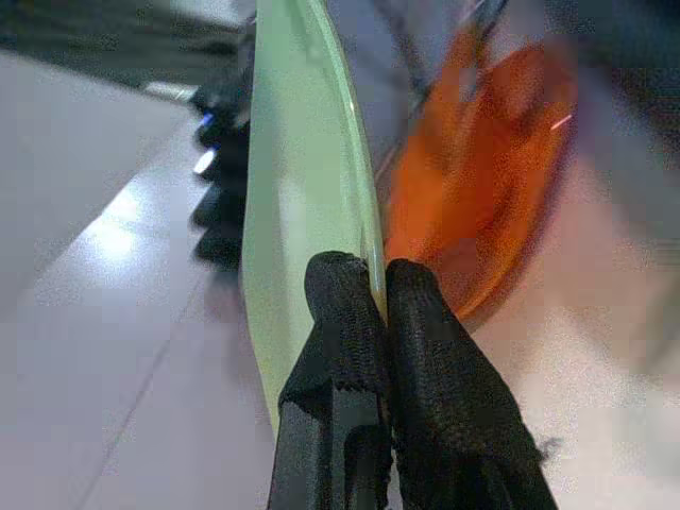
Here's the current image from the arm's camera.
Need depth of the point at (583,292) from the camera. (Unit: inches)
7.6in

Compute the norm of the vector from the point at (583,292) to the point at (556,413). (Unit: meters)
0.056m

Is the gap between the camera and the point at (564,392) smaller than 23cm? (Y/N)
Y

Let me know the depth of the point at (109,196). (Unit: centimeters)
96.3cm

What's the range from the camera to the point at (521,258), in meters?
0.257m

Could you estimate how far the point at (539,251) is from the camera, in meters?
0.241m

